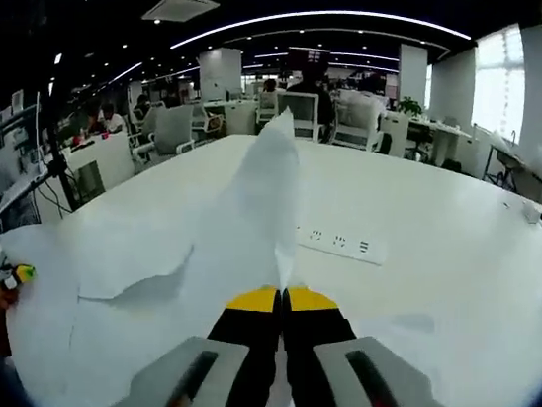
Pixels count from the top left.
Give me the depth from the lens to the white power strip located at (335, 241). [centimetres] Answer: 33
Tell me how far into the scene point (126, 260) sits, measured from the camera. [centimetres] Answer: 29
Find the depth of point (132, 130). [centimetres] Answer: 315
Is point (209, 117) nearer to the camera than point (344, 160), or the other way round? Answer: point (344, 160)
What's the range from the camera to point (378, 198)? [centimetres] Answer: 45
